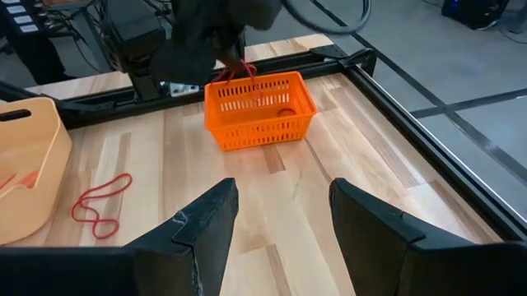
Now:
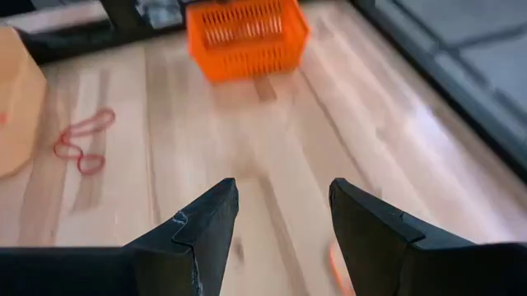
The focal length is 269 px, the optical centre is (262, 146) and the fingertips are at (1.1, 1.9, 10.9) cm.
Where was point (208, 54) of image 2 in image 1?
[222, 124]
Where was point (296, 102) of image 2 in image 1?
[303, 171]
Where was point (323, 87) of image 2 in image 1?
[326, 156]
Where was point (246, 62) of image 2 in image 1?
[256, 132]
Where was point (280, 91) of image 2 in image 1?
[287, 159]
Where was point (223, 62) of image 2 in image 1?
[235, 132]
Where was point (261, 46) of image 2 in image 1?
[270, 119]
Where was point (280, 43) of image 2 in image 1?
[288, 116]
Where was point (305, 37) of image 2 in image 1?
[310, 112]
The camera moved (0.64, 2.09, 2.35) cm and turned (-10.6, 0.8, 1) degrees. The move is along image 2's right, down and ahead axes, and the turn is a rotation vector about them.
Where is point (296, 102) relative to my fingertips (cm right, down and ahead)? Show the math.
In image 1: (303, 171)
Lens distortion: small
With the camera's turn undone = (303, 171) rotated by (10.6, -0.8, -1) degrees = (299, 120)
Disparity in y = 120 - 102 = 18 px
Pixels from centre = 120 - 146 = -26 px
Depth = (focal length · move down - pixels from centre · move ahead) / disparity = (269 · 2.09 - (-26) · 2.35) / 18 = (562.21 - (-61.1)) / 18 = 623.31 / 18 = 34.6 cm
Right of the camera = (x - centre x) · depth / focal length = (296 - 262) · 34.6 / 269 = 4.4 cm
Down from the camera = (y - centre y) · depth / focal length = (102 - 146) · 34.6 / 269 = -5.7 cm
Offset = (right, down, depth) - fingertips = (4.4, -5.7, 34.6) - (1.1, 1.9, 10.9) = (3.3, -7.6, 23.7) cm
Between the fingers? no
